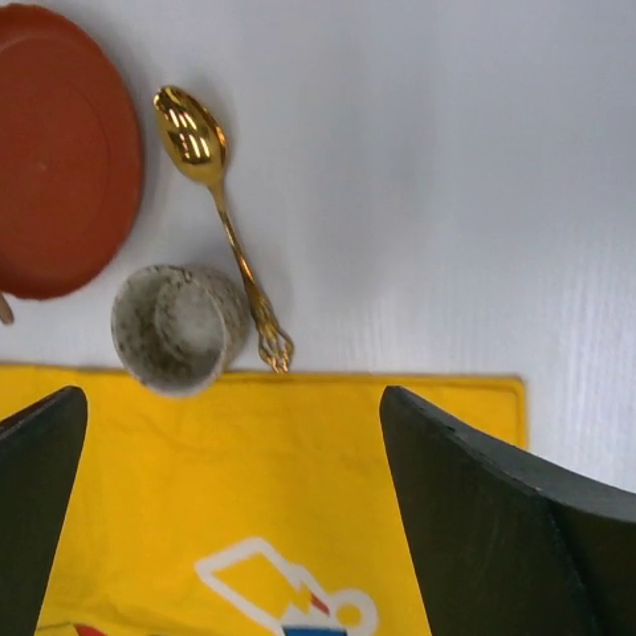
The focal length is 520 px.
1. Quick one: lateral offset from the jaws to the plate near (31, 139)?
left: 5.1 inches
2. What lateral offset separates the spoon near (190, 131) from the gripper's fingertips?
left: 0.9 inches
3. Give the lateral move that would center the gripper on the grey speckled bowl near (182, 321).
left: 1.3 inches
4. How far is the cloth near (235, 509) from where the fingertips are?
8.0 inches
5. What forward distance along the tool axis separates the fingertips from the plate near (31, 139)?
8.6 inches
